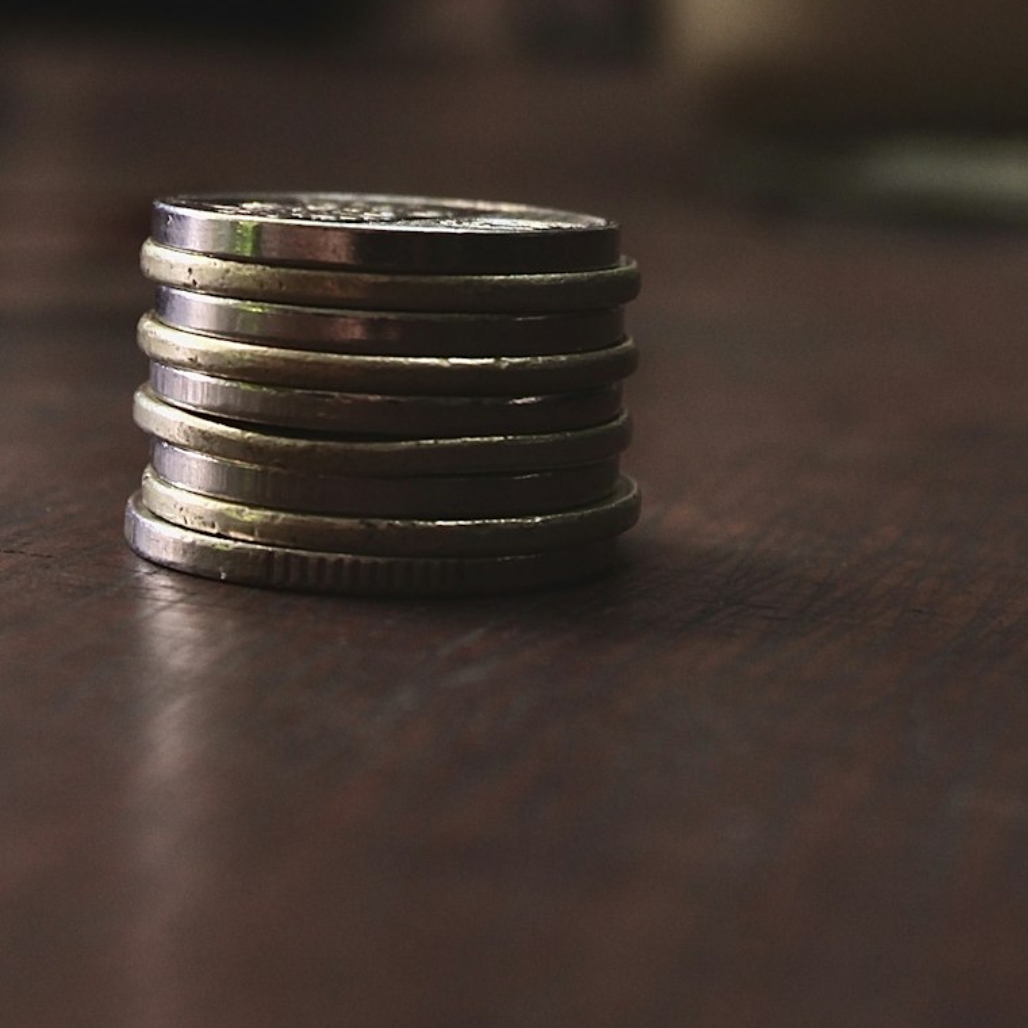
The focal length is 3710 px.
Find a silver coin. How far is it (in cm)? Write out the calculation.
Position in the image: (353, 566)
Edges: (134, 549), (605, 570)
Size in pixels = sqrt((605 - 134)^2 + (570 - 549)^2) = 471 px
True size: about 2.4 cm
Depth = focal length * true size / size in pixels = 3710 * 2.4 / 471 = 18.9 cm
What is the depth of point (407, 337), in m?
0.189
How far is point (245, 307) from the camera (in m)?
0.191
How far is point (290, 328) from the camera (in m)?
0.190
